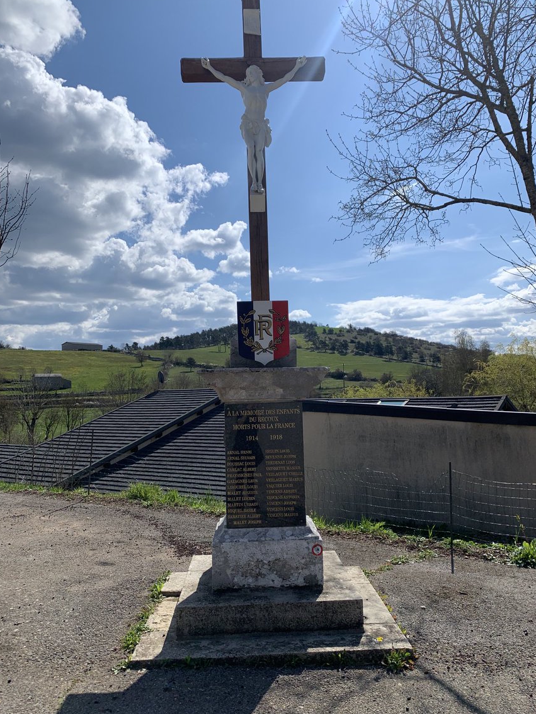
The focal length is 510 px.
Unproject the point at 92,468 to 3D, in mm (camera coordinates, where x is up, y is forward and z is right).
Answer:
(-3719, 17246, -5855)

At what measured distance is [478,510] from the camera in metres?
9.95

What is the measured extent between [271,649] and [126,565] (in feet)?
9.59

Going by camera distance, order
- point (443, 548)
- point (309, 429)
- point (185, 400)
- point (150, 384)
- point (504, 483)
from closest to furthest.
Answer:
1. point (443, 548)
2. point (504, 483)
3. point (309, 429)
4. point (185, 400)
5. point (150, 384)

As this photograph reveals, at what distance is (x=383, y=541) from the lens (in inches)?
294

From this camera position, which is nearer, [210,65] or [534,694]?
[534,694]

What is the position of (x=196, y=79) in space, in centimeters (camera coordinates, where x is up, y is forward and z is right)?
(296, 544, -77)

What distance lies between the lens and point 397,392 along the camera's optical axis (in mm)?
36980

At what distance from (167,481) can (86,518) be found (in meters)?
6.48

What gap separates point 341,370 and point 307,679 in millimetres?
58437

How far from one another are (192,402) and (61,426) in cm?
2585

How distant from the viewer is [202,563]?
533 centimetres

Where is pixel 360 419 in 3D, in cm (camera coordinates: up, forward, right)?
(-143, 1191, 214)

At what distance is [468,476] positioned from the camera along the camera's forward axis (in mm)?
10191

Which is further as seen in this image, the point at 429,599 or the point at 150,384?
the point at 150,384

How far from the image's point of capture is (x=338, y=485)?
12180 millimetres

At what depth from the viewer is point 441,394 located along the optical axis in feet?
135

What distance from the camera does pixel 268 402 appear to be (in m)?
4.75

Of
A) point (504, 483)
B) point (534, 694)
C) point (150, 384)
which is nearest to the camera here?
point (534, 694)

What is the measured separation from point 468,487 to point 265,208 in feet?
25.5

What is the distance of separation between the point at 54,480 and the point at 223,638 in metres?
13.9

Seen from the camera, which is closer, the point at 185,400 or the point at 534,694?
the point at 534,694

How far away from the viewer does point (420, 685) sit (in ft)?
11.9
